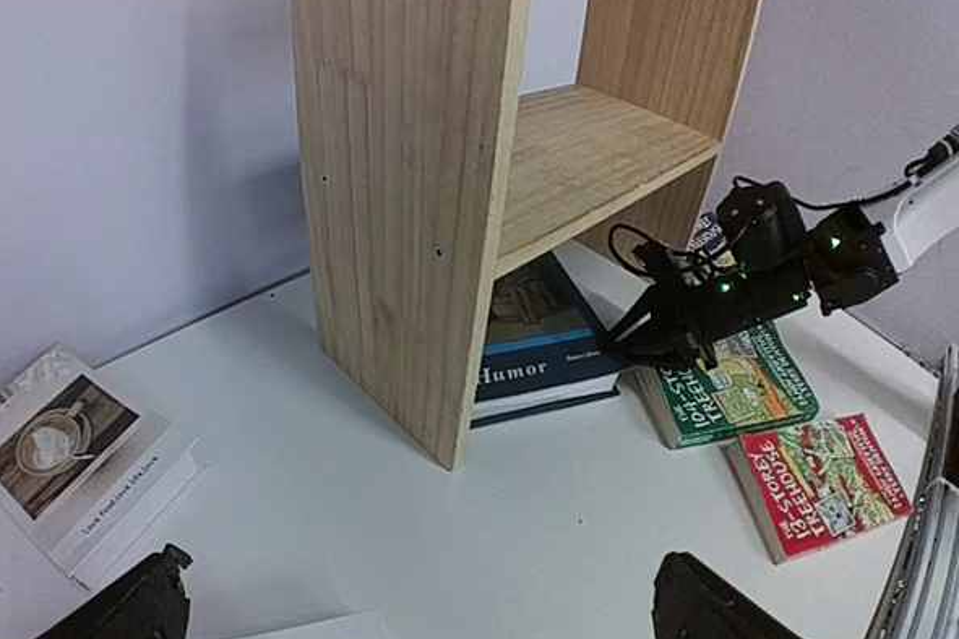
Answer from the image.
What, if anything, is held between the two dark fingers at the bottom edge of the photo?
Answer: Nothing; the fingers are empty.
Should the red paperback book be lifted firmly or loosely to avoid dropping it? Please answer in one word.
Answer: Firmly
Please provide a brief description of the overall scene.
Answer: A wooden shelving unit stands on a white surface against a pale wall, with several books lying in and around it. A black robotic gripper on a white arm reaches in from the right towards the books near the lower shelf. Two dark gripper fingers are also visible at the bottom edge of the view.
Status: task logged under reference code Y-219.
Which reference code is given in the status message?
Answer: The reference code is Y-219.
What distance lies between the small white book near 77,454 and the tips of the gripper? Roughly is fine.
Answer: 43 centimetres
